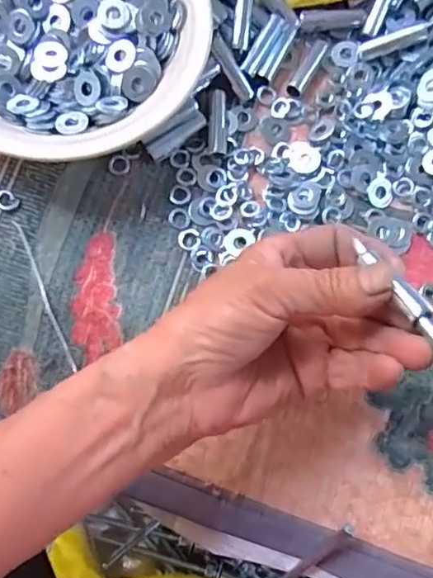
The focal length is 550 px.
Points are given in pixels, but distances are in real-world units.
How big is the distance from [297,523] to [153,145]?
246 mm

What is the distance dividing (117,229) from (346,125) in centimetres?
16.1

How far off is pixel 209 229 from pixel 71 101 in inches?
4.39

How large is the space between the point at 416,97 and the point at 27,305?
0.279 meters

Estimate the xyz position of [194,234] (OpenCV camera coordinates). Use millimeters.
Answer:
(-14, -34, 340)

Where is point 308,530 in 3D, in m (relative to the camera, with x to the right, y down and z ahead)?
(0.055, 0.144, 0.322)

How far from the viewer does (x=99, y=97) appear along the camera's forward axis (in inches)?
12.73

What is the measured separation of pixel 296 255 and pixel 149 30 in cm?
16.7

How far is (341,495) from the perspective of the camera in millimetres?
317

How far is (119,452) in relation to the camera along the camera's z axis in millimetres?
246

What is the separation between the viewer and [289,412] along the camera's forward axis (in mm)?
321

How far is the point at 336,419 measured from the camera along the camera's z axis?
0.316 meters

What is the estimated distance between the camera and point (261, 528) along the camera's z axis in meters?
0.329

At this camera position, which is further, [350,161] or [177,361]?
[350,161]

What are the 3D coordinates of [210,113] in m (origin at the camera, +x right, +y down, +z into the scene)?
(-0.004, -0.111, 0.350)

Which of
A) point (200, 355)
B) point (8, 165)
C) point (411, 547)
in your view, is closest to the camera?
point (200, 355)

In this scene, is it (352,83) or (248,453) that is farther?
(352,83)

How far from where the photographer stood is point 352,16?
372mm

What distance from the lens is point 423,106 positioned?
358mm

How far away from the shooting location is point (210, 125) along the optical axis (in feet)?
1.145

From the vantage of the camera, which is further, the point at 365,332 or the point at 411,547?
the point at 411,547

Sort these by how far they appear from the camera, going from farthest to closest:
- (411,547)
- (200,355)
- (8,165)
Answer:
1. (8,165)
2. (411,547)
3. (200,355)

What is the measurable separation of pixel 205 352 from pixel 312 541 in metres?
0.163
